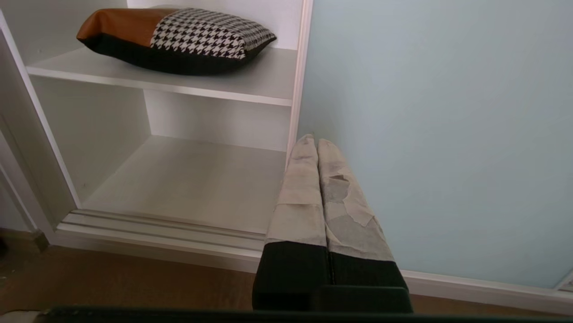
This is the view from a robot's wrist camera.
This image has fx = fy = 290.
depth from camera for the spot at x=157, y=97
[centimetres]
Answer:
117.6
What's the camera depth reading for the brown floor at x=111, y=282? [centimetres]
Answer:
79.8
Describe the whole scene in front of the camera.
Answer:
A white shelving unit stands against a pale blue wall, with a patterned cushion on its upper shelf and an empty space below. The floor is brown. Two gripper fingers wrapped in light tape reach up from the bottom of the view.
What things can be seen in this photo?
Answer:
Cushion, white shelves, blue wall, baseboard, brown floor, gripper fingers
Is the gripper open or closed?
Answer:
Closed, or very nearly so
